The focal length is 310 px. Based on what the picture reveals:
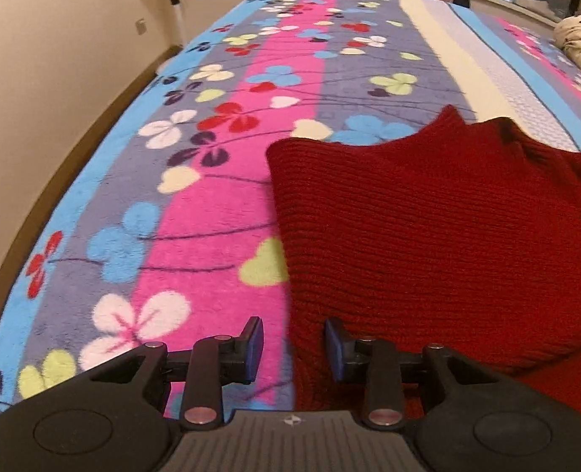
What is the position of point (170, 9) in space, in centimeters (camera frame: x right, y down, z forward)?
(-70.3, -133.2, 137.4)

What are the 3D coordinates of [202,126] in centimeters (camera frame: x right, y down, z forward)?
(-9.5, -11.9, 31.6)

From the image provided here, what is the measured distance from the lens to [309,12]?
637 mm

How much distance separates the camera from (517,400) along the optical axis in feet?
0.17

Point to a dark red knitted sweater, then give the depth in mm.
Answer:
(438,237), 191 mm

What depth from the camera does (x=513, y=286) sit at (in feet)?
0.54

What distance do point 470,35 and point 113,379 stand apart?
2.996ft

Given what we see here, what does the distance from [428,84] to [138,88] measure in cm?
158.1

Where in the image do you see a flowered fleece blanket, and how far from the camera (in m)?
(203,202), 0.245 m

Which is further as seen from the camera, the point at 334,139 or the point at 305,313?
the point at 334,139

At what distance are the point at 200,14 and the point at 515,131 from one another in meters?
1.83

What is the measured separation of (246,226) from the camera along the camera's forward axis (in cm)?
22.9

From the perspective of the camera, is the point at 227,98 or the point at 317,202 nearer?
the point at 317,202

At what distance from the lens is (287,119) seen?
0.32 metres

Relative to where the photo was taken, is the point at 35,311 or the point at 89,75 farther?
the point at 89,75

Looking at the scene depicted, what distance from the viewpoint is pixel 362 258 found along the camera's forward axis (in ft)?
0.59

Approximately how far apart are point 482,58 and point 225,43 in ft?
1.70

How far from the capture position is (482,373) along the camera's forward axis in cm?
7.1

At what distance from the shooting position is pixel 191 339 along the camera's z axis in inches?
6.93
